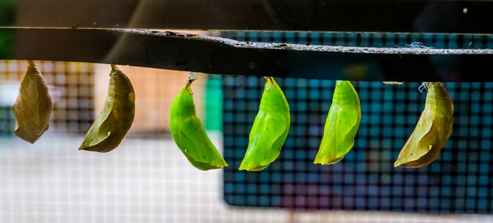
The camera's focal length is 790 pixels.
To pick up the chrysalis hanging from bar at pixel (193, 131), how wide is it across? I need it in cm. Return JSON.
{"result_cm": 1.2}
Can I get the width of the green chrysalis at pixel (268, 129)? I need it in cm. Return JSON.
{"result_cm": 1.4}
